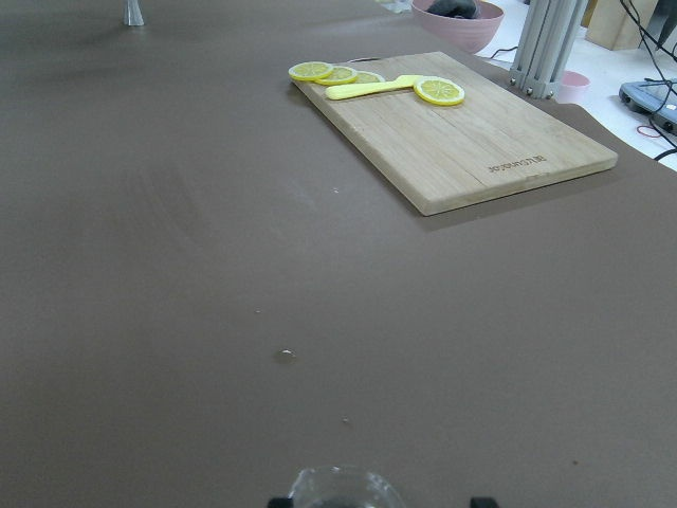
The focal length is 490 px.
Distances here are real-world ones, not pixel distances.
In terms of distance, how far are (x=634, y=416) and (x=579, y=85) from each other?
66.2 cm

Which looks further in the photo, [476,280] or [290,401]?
[476,280]

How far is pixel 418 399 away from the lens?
0.290 metres

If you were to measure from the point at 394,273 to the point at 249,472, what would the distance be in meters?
0.179

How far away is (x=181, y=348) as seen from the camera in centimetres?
30.8

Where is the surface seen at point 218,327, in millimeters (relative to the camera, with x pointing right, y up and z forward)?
(-80, -49, 323)

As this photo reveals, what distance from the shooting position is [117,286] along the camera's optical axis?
0.346 metres

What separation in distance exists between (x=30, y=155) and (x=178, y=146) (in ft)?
0.452

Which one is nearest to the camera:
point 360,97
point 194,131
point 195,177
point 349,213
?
point 349,213

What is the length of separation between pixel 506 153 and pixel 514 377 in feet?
0.870

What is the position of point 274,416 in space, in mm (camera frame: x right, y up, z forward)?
(-37, -92, 276)

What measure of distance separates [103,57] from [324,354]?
587mm

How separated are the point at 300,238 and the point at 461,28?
77.2cm

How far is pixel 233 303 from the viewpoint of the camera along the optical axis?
1.116ft

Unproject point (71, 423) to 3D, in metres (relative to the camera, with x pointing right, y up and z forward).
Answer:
(-0.146, -0.093, 0.265)

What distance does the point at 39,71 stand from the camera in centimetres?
62.7

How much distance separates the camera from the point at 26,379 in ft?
0.933

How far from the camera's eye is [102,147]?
0.491 metres

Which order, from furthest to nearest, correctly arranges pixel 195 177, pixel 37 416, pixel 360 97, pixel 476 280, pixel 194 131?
pixel 360 97 → pixel 194 131 → pixel 195 177 → pixel 476 280 → pixel 37 416

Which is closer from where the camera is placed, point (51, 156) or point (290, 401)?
point (290, 401)

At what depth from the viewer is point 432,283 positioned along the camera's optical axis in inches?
14.50

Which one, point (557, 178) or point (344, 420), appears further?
point (557, 178)

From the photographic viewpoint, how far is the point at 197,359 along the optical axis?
0.303 meters
